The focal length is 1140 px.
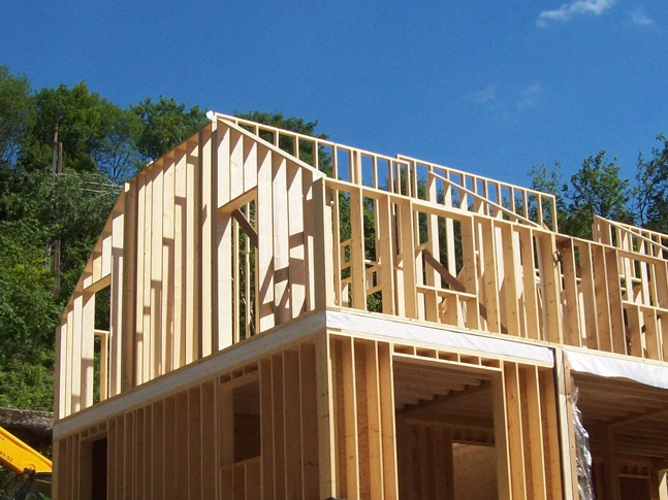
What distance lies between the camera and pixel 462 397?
685 inches

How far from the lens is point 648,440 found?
21492 millimetres

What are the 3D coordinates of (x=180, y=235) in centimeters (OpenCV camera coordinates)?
(-230, -21, 1721)

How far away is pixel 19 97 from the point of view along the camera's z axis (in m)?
50.7

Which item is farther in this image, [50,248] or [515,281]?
[50,248]

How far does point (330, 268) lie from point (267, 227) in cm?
148

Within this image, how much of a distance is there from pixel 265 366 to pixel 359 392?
1467mm

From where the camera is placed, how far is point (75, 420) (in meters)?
18.5

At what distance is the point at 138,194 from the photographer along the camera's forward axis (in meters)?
18.5

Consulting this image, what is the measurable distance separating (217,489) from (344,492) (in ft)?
7.99

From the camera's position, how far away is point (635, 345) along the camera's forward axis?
58.5 feet

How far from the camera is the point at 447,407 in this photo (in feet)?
59.1

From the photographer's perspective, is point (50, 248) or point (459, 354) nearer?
point (459, 354)

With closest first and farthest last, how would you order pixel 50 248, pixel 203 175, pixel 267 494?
pixel 267 494 → pixel 203 175 → pixel 50 248

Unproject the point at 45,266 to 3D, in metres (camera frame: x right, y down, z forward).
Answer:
(-9.29, 0.55, 37.15)

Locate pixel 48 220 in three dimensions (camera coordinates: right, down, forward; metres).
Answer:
(-10.12, -1.04, 40.85)

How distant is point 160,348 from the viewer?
1724 centimetres

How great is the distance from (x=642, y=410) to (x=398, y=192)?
5918 mm

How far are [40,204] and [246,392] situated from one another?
88.8 ft

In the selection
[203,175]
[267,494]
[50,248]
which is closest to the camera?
[267,494]

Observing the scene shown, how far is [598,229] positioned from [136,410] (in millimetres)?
7753

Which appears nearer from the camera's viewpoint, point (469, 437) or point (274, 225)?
point (274, 225)

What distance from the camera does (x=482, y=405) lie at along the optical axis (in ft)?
58.9
